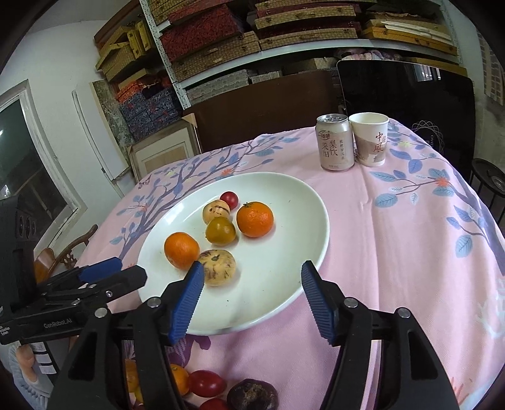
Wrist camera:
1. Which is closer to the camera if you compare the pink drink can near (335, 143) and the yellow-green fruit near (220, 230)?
The yellow-green fruit.
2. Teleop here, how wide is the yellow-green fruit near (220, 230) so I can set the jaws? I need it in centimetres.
About 3.7 cm.
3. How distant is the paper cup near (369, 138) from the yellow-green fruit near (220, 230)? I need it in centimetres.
About 26.8 cm.
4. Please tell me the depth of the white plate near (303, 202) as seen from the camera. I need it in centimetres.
About 24.5 cm.
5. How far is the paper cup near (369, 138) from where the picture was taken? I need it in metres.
About 0.255 m.
